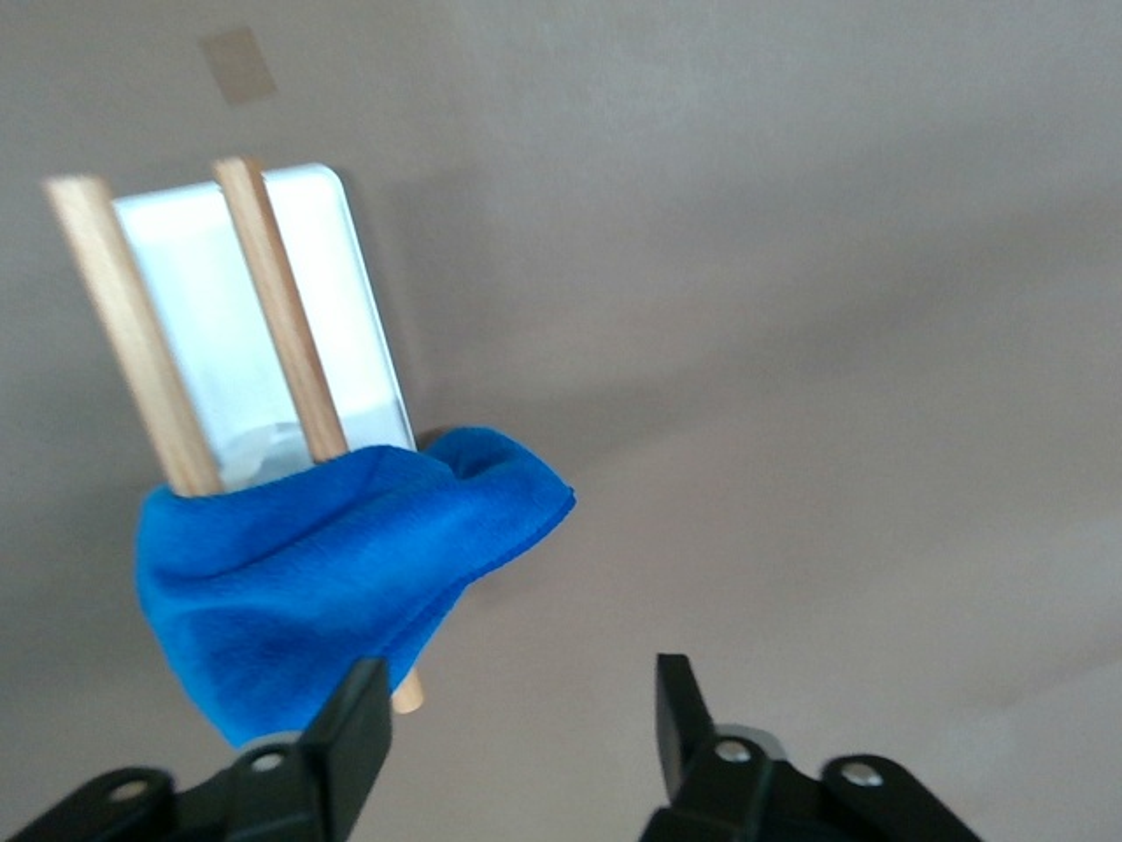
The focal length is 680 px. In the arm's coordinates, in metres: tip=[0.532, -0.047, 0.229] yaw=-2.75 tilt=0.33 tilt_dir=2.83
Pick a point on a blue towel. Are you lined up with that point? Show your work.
Blue towel: at (274, 583)
Spot straight below the gripper: (471, 517)
Error right in the image: about -0.071 m
Error up in the image: about -0.011 m
Image right, in the arm's axes = (cos(yaw), sin(yaw)) = (cos(-2.75), sin(-2.75)) = (-0.924, -0.382)
Image up, in the arm's axes = (-sin(yaw), cos(yaw)) = (0.382, -0.924)
Move = error right * image right + error up * image up = -0.071 * (-0.924, -0.382) + (-0.011) * (0.382, -0.924) = (0.061, 0.037) m
Target = tip + move = (0.532, -0.047) + (0.061, 0.037) = (0.593, -0.010) m
Distance to move = sqrt(0.061^2 + 0.037^2) = 0.071 m
Lined up (within 0.02 m)? 0.071 >= 0.02, so no
